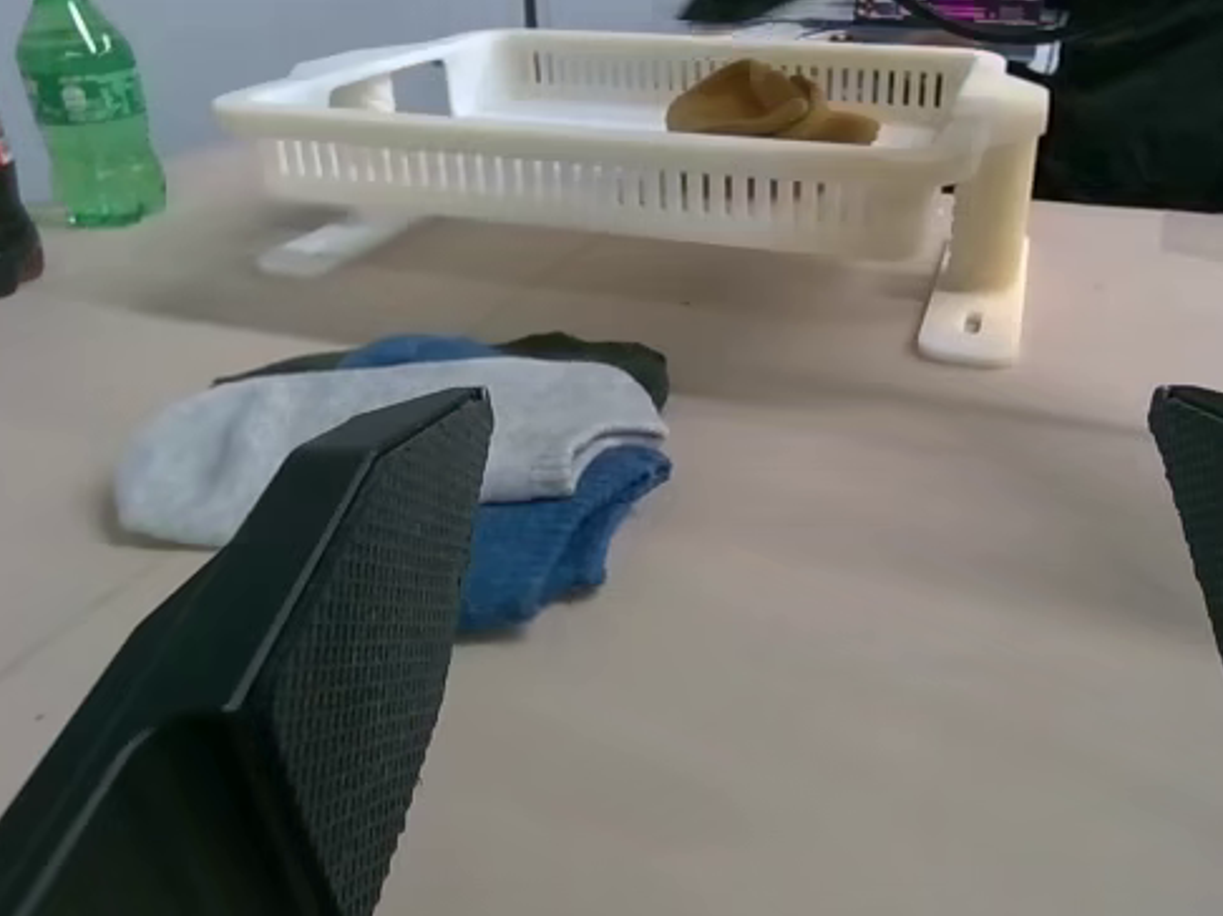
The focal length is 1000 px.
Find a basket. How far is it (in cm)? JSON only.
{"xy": [607, 167], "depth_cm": 40.9}
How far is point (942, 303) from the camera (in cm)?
48.9
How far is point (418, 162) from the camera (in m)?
0.44
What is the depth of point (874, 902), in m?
0.20
